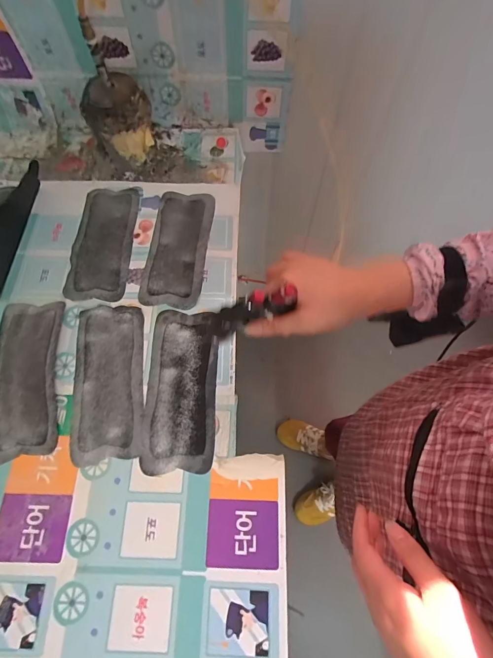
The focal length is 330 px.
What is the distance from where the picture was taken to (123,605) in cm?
38.4

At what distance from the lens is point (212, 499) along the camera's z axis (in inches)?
16.68

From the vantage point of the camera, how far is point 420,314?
1.017 feet

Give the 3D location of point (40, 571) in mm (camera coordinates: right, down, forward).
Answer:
(-242, 285, 392)

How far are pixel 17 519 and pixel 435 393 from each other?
0.524 meters

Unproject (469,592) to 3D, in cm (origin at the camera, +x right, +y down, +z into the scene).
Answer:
(17.6, 20.9, 26.5)

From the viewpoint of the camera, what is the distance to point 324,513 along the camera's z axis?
3.399 feet

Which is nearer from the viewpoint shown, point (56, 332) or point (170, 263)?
point (56, 332)

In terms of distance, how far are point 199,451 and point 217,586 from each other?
0.151 m

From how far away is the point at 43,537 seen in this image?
40.5cm

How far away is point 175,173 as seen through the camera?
0.621m

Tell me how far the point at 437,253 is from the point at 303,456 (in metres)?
0.976

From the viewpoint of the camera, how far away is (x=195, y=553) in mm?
404

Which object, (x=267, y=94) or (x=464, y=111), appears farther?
(x=464, y=111)

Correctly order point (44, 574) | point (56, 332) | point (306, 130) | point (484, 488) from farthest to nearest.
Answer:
point (306, 130)
point (56, 332)
point (44, 574)
point (484, 488)

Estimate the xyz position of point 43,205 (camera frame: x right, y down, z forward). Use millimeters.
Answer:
(-353, -214, 579)

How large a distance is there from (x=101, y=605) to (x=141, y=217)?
54.5cm

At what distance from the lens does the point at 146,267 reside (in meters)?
0.543

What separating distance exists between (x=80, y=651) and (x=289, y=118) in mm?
861

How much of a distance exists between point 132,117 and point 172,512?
59.1 cm

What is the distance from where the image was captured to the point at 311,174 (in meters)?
0.803

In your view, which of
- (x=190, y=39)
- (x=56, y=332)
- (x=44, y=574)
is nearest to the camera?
(x=44, y=574)
